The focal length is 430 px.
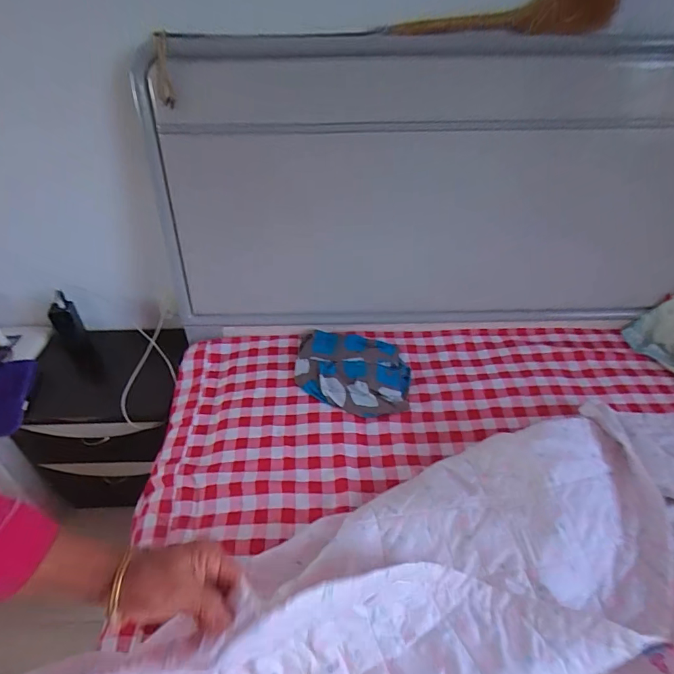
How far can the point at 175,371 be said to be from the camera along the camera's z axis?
1.03 metres

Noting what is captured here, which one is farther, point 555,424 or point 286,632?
point 555,424

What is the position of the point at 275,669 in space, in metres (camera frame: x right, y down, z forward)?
(-0.073, 0.398, 0.510)

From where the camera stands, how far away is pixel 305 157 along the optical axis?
868 millimetres

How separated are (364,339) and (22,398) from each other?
0.81m

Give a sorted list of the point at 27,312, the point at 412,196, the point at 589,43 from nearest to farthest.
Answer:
the point at 589,43 < the point at 412,196 < the point at 27,312

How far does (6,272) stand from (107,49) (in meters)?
0.65

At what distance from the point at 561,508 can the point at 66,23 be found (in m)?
1.28

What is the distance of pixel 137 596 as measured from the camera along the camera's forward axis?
13.66 inches

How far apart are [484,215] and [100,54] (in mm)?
941

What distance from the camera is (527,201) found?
1106mm

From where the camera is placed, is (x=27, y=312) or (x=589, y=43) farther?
(x=27, y=312)

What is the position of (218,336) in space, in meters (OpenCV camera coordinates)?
(-0.298, -0.002, 1.074)

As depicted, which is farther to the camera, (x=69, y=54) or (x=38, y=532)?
(x=69, y=54)

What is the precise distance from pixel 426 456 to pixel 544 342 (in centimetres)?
45.6

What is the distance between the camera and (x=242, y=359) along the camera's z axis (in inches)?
40.17

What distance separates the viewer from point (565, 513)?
2.132 feet

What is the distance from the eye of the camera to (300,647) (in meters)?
0.52

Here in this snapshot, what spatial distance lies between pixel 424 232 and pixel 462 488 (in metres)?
0.69

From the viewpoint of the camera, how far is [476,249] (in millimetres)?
1230

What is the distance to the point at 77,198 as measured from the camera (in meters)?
1.06

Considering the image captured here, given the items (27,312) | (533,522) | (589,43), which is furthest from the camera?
(27,312)

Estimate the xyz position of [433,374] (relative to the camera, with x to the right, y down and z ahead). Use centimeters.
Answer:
(22.3, 8.7, 98.2)
